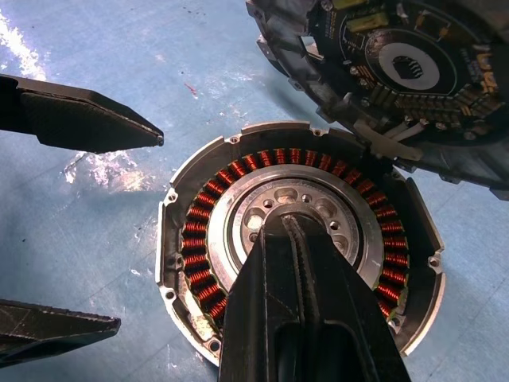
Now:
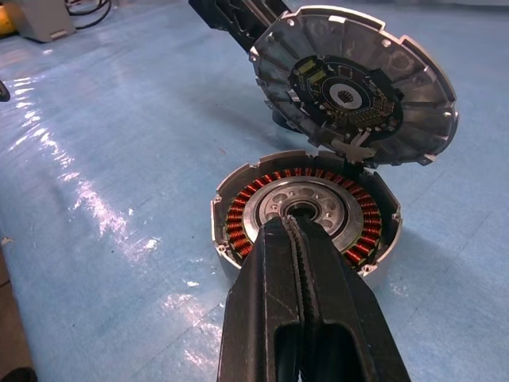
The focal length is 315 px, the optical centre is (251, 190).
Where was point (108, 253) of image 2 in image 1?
[18, 242]
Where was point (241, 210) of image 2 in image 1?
[206, 216]
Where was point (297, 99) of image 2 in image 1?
[315, 51]
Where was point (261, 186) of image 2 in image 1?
[239, 176]
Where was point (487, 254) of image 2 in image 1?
out of view
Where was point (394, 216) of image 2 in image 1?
[430, 260]
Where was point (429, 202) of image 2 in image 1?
[462, 210]
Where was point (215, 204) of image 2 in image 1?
[166, 207]
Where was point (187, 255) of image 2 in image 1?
[129, 258]
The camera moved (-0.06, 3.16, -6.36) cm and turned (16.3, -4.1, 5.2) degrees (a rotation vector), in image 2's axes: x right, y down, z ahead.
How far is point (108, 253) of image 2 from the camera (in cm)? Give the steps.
Match in image 1: (18, 242)
Lens distortion: small
Without the rotation = (18, 242) rotated by (-16.3, 4.1, -5.2) degrees = (40, 358)
Disparity in y = 358 - 253 = 105 px
Pixels from centre = 358 - 190 = 168 px
Depth = (focal length × move down - pixels from centre × move ahead) / disparity = (315 × 3.16 - 168 × (-6.36)) / 105 = (995.4 - (-1068.48)) / 105 = 2063.88 / 105 = 19.7 cm
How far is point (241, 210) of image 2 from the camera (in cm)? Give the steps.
Match in image 1: (206, 216)
Lens distortion: small
Without the rotation = (206, 216) rotated by (-16.3, 4.1, -5.2) degrees = (234, 314)
Disparity in y = 314 - 210 = 104 px
Pixels from centre = 314 - 190 = 124 px
Depth = (focal length × move down - pixels from centre × move ahead) / disparity = (315 × 3.16 - 124 × (-6.36)) / 104 = (995.4 - (-788.64)) / 104 = 1784.04 / 104 = 17.2 cm
